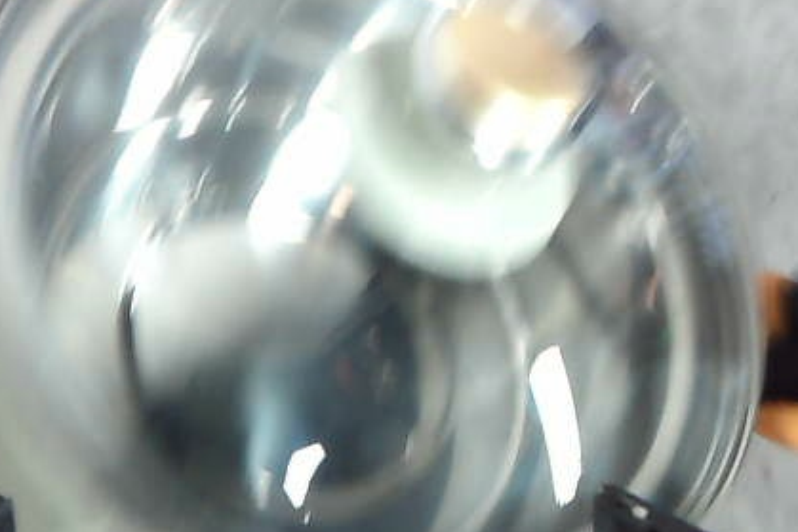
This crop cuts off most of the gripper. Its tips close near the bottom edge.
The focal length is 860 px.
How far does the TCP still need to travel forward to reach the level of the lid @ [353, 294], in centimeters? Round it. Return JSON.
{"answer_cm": 24}

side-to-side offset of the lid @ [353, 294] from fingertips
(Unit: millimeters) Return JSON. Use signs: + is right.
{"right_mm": 21}

